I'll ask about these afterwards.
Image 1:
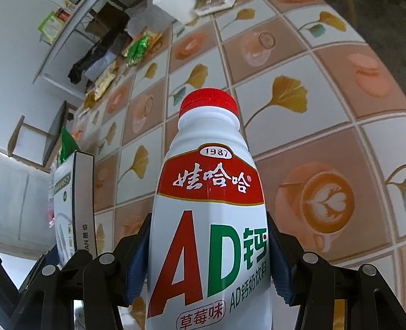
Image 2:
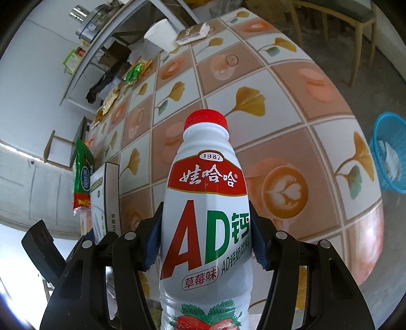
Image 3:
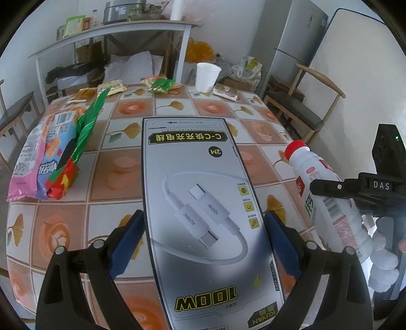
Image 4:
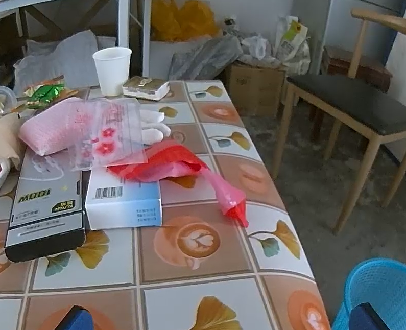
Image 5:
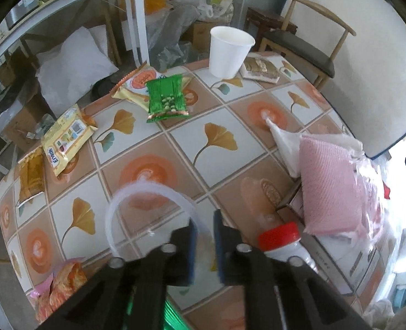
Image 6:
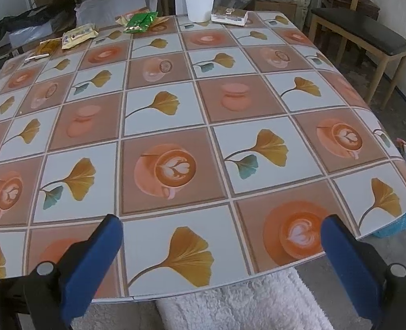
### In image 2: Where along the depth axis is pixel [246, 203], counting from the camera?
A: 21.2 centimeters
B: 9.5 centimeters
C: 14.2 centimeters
B

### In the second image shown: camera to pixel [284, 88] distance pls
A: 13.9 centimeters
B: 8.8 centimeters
A

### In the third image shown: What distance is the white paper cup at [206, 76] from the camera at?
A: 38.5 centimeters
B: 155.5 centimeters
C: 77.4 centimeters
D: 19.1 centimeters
A

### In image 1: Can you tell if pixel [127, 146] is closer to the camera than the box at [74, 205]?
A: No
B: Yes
A

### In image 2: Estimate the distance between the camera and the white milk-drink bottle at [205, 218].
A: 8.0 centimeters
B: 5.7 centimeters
A

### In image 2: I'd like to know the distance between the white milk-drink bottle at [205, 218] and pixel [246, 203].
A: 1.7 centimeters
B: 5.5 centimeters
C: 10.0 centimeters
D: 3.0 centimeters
D

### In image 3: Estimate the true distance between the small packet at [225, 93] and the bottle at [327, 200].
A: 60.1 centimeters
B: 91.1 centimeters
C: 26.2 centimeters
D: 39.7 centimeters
D

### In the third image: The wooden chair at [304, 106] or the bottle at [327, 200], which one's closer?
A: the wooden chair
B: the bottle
B

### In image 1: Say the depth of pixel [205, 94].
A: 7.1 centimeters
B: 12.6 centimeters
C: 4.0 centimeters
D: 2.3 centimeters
B

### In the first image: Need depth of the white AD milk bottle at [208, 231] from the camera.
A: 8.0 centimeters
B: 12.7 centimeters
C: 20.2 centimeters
A

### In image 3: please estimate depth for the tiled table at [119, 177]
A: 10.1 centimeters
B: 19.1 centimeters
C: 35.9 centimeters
B

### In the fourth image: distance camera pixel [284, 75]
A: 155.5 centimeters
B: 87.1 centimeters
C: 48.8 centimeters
A

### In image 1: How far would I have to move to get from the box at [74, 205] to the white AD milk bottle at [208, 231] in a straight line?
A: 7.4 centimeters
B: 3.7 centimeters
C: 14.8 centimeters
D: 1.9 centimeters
C

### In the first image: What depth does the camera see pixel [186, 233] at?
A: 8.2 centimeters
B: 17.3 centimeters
A

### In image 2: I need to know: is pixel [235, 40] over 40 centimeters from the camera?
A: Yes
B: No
B

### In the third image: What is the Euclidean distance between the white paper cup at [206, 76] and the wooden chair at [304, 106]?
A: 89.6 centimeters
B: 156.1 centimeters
A

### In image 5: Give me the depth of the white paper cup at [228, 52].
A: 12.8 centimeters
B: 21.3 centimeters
B

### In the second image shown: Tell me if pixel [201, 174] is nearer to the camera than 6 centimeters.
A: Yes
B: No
B

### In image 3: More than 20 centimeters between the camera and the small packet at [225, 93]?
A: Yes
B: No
A

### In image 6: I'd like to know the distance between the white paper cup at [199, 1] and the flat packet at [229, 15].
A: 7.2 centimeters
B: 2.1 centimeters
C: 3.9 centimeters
A

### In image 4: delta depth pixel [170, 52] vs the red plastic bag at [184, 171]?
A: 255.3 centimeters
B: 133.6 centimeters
B

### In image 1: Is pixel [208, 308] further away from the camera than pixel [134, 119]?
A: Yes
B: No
B

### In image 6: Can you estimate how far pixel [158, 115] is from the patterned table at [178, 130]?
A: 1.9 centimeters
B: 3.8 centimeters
B

